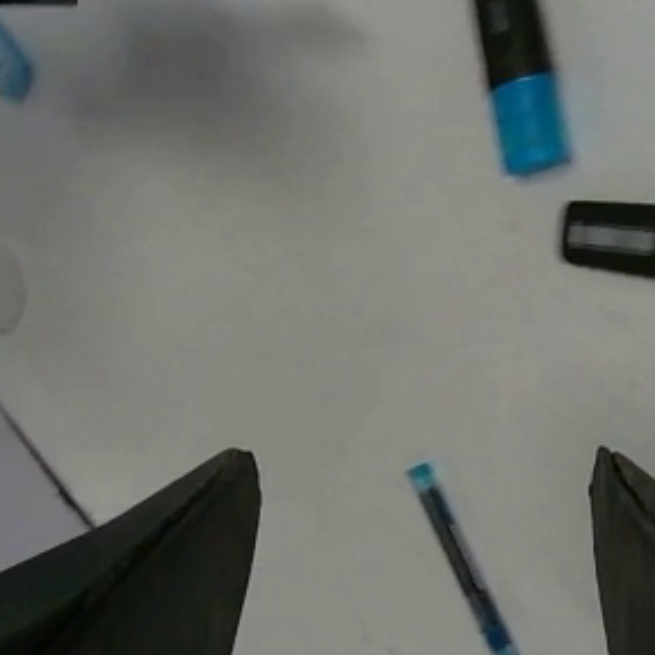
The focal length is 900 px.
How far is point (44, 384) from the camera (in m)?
0.533
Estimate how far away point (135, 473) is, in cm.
49.8
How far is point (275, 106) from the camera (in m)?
0.418
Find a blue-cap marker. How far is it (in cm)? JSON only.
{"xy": [510, 17], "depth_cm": 33.5}
